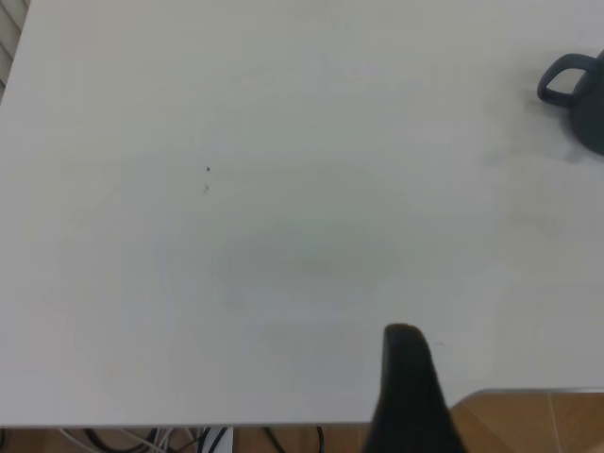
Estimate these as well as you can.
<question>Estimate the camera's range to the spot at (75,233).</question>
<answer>52.6 cm</answer>
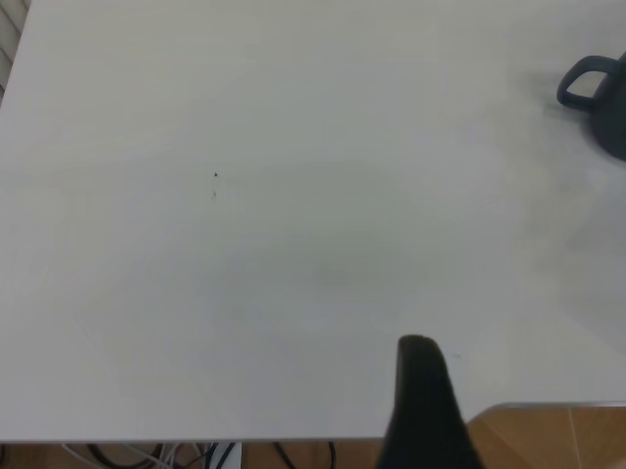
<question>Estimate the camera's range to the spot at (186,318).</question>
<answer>49.4 cm</answer>
